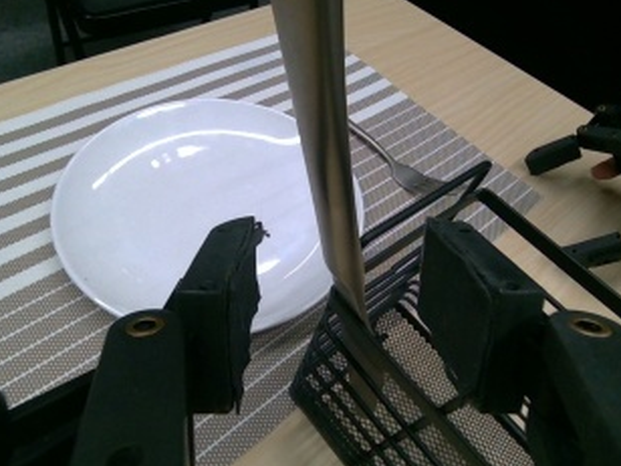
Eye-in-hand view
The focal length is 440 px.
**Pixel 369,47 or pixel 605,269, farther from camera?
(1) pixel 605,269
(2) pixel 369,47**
2

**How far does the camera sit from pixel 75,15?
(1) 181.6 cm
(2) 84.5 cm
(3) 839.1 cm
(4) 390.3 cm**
2

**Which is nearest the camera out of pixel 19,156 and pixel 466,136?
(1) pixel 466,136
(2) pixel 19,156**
2

